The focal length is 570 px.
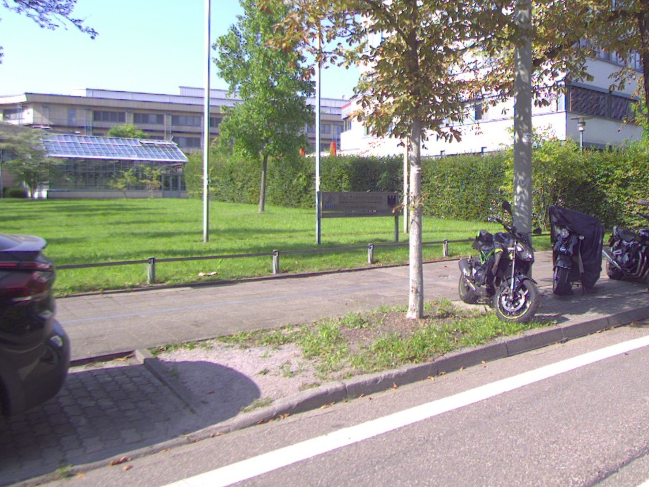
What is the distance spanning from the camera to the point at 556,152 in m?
18.8

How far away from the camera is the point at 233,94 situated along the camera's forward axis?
28.3m

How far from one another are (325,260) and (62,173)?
1830 inches

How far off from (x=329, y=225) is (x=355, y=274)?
10.6m

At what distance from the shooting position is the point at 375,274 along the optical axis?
10394 millimetres

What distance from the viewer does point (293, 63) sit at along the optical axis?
5.93 metres

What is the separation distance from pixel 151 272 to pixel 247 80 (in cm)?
2188

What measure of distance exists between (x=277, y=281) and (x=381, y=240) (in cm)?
698

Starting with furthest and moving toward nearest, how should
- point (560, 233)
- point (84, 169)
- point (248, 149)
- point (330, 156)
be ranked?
point (84, 169) > point (330, 156) > point (248, 149) > point (560, 233)

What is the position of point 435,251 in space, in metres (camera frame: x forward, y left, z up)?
(12.94, -2.55, -0.17)

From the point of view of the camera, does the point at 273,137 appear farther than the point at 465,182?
Yes

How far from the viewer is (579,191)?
20.8 metres

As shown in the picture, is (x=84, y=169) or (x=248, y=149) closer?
(x=248, y=149)

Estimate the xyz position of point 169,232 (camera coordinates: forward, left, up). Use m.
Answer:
(18.46, 4.72, 0.36)

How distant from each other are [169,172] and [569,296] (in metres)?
56.8

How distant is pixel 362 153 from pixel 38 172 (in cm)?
3098

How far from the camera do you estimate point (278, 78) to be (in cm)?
2685

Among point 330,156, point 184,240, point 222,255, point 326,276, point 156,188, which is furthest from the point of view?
point 156,188

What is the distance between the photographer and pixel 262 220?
77.8ft

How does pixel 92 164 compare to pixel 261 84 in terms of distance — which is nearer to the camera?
pixel 261 84

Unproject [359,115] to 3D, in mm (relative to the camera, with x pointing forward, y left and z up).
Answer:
(6447, -398, 1406)

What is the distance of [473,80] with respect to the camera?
35.3ft

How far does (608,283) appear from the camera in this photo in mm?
9267
